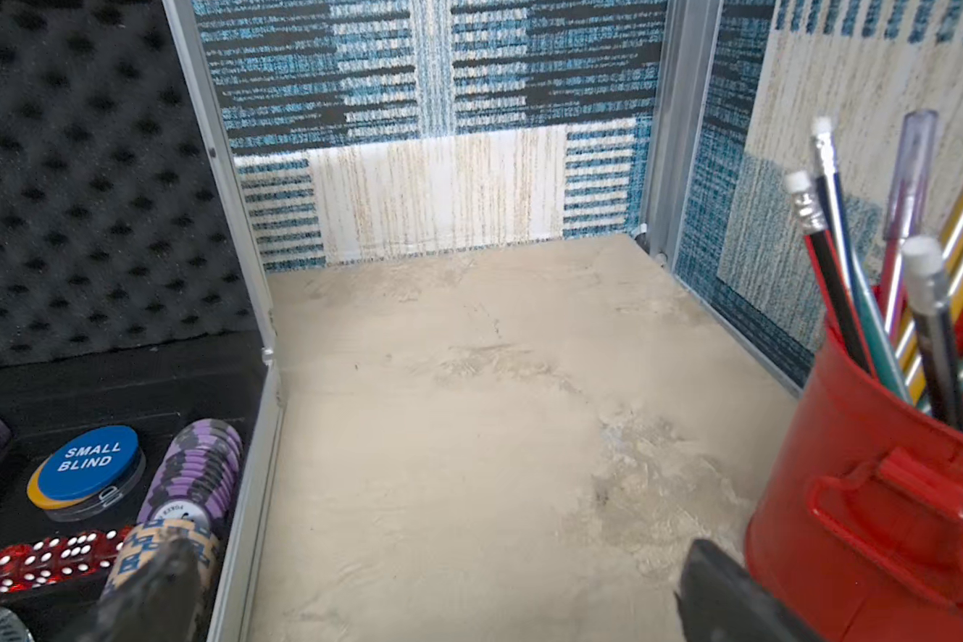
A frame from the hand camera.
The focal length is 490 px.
whats the distance to the blue SMALL BLIND button @ x=88, y=463 from the gripper fingers -> 0.269 m
What depth does the camera see the red pencil cup @ x=958, y=546 at? -> 0.135 m
From the jaws, how far left or right is the red pencil cup @ x=958, y=546? -> right 0.142 m
